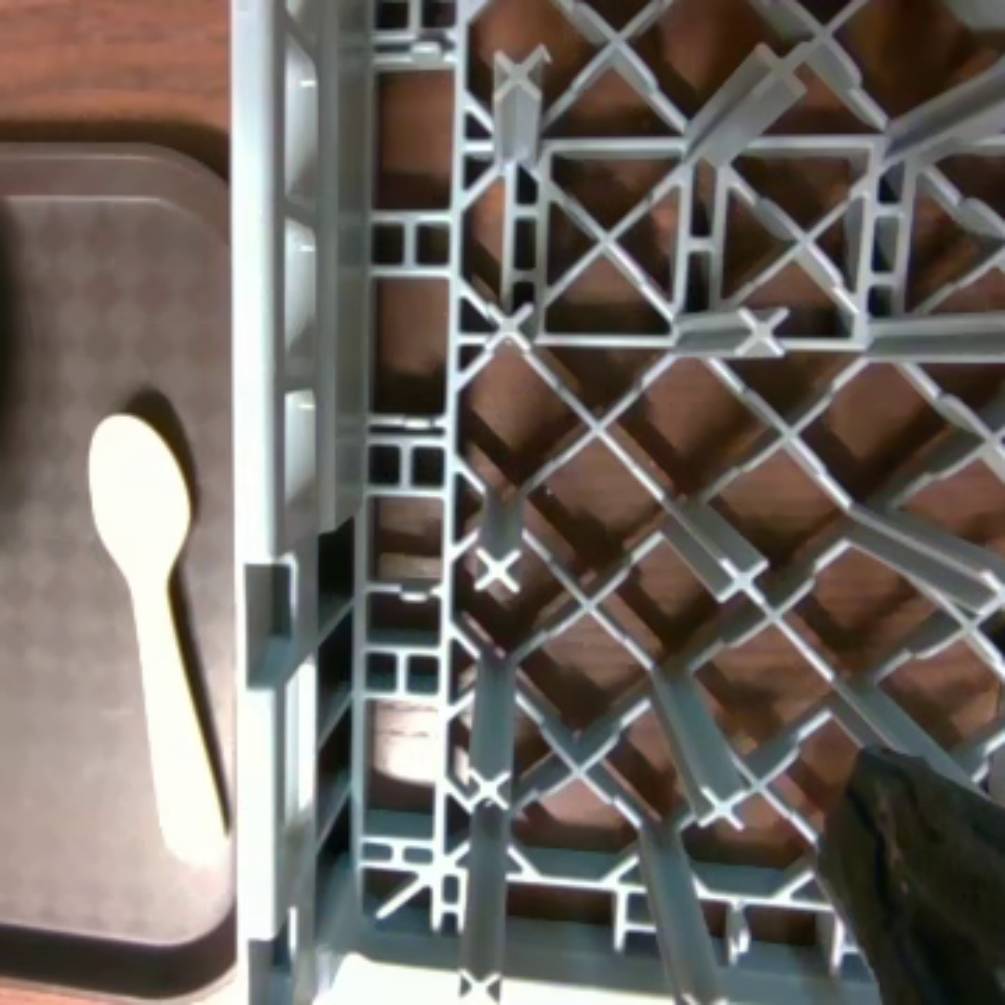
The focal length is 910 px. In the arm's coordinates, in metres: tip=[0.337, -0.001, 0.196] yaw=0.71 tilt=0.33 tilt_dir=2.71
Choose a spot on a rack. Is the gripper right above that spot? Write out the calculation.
Rack: at (746, 417)
Where the gripper would land: (464, 534)
Gap right in the picture ≈ 0.084 m
Gap up in the picture ≈ 0.036 m
Picture right, in the arm's axes = (cos(yaw), sin(yaw)) = (cos(0.71), sin(0.71)) = (0.758, 0.652)
Picture up, in the arm's axes = (-sin(yaw), cos(yaw)) = (-0.652, 0.758)
Move = gap right × picture right + gap up × picture up = 0.084 × (0.758, 0.652) + 0.036 × (-0.652, 0.758) = (0.040, 0.082) m
Target = tip + move = (0.337, -0.001) + (0.040, 0.082) = (0.377, 0.081) m
Distance to move = √(0.040² + 0.082²) = 0.091 m
Lined up (within 0.02 m)? 0.091 ≥ 0.02, so no
